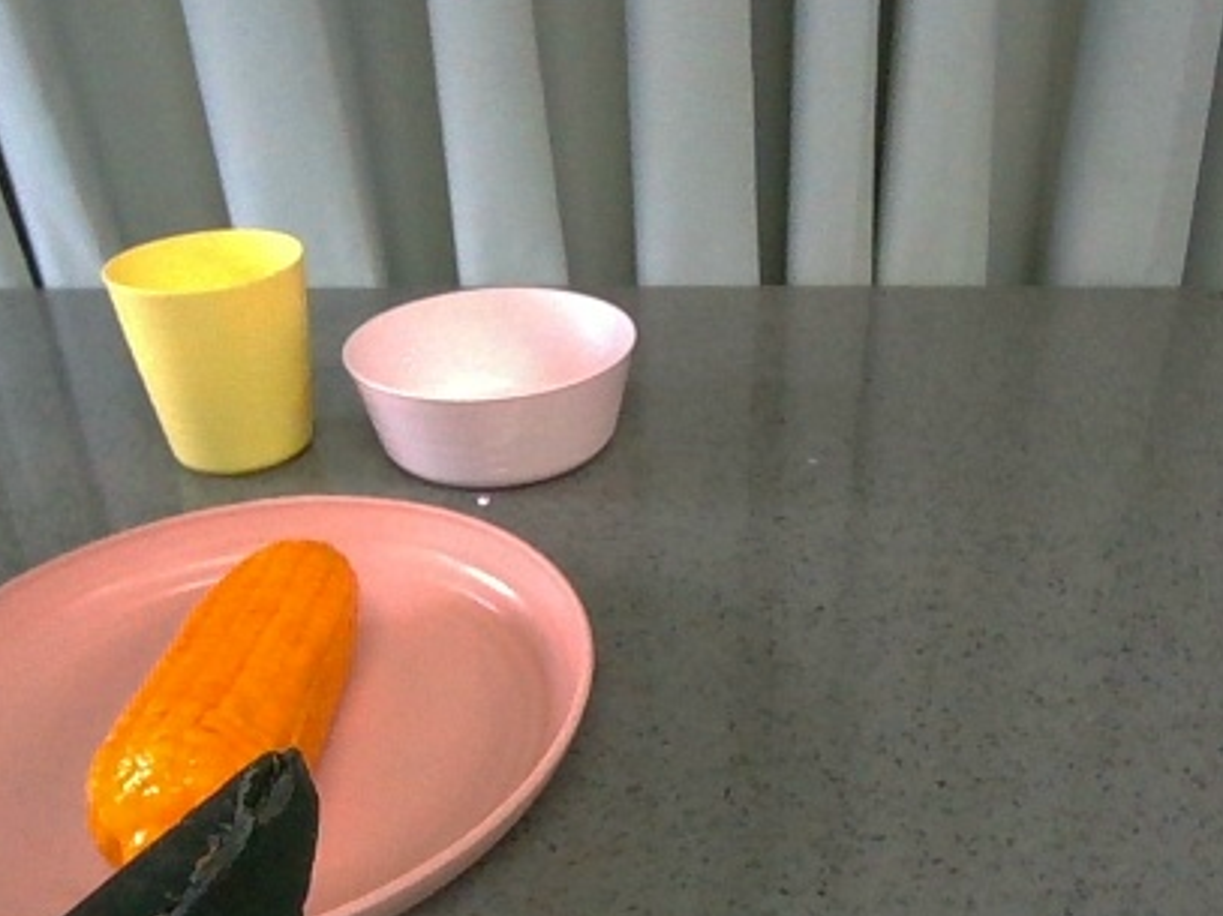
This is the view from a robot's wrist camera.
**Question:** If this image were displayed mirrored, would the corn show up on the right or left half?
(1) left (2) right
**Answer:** 2

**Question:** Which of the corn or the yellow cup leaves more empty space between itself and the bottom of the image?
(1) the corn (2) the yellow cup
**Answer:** 2

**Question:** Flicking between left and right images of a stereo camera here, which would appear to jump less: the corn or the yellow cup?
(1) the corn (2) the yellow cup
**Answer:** 2

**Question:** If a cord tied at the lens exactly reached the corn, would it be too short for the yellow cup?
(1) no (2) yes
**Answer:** 2

